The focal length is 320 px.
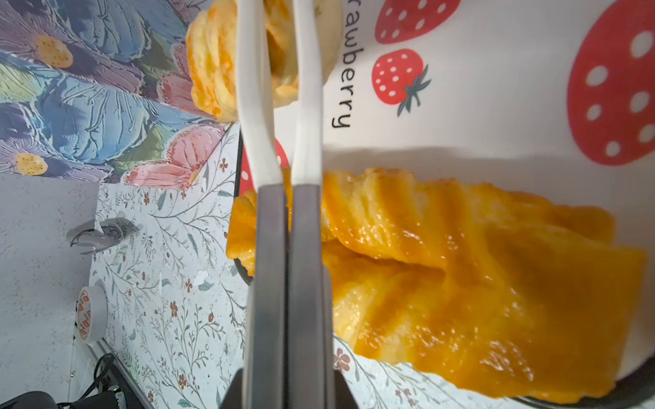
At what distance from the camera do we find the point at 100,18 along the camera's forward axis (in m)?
0.244

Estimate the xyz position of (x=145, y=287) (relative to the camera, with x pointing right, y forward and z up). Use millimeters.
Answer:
(-261, 421, -111)

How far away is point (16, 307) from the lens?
0.542 m

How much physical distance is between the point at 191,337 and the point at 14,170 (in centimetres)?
22.7

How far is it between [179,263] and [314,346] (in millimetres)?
352

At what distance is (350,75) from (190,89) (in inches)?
6.53

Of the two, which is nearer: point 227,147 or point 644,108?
point 644,108

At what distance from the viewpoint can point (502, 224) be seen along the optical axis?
0.135m

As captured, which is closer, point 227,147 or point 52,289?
point 227,147

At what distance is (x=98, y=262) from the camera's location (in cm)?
54.9

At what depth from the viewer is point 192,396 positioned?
33.3 cm

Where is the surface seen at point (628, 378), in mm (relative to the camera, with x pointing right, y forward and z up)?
(110, 131, -61)

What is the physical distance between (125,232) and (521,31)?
538mm

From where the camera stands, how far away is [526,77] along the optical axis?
16.8 centimetres

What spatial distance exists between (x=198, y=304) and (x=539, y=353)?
31.4cm

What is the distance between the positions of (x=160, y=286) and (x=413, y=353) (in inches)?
14.16

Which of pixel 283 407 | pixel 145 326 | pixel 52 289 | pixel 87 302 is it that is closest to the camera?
pixel 283 407

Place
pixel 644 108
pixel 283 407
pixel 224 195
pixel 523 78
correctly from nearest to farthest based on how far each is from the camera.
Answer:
pixel 283 407
pixel 644 108
pixel 523 78
pixel 224 195

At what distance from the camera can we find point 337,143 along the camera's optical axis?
23.1 centimetres

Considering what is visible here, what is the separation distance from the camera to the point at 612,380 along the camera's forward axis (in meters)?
0.118

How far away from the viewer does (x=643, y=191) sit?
140 mm

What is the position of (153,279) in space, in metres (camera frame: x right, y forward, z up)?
(-0.241, 0.407, -0.096)
